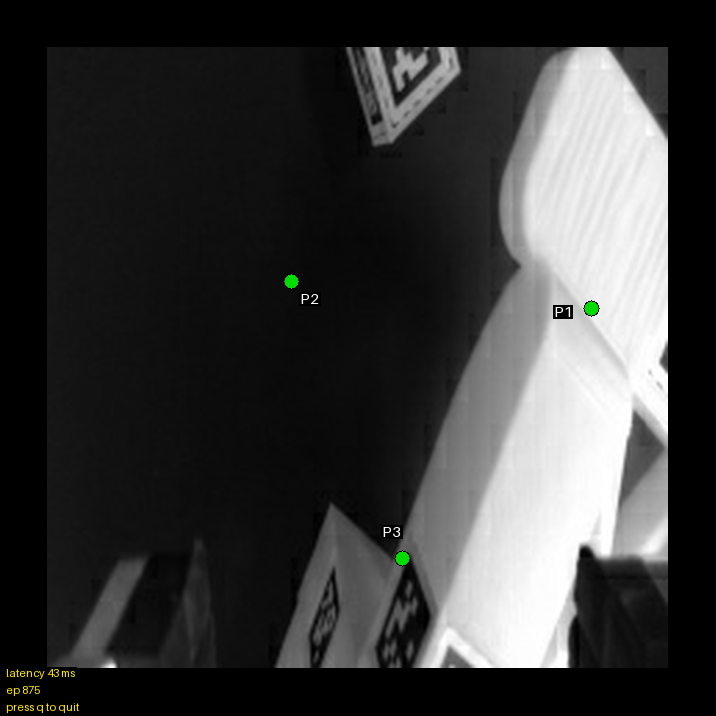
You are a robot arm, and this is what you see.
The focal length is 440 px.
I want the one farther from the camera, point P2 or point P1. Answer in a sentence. Of point P2 and point P1, the one sitting further away is point P2.
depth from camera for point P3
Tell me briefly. Measured from the camera, point P3 is 13.3 centimetres away.
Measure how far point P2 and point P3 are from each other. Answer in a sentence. In the real scene, point P2 and point P3 are separated by 9.0 centimetres, point to point.
